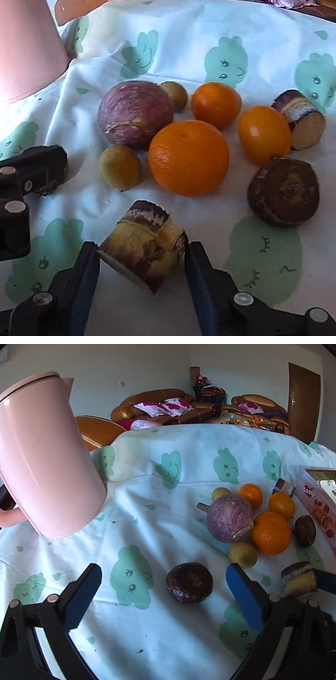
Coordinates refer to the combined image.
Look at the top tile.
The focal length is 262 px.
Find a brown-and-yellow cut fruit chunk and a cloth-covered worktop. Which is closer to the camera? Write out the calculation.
Brown-and-yellow cut fruit chunk: at (144, 246), depth ≈ 10.1 cm
Cloth-covered worktop: at (222, 30), depth ≈ 22.9 cm
Comparison: 10.1 < 22.9
Closer to the camera: brown-and-yellow cut fruit chunk
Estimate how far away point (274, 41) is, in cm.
20.5
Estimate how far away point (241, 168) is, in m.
0.160
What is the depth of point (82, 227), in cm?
14.9
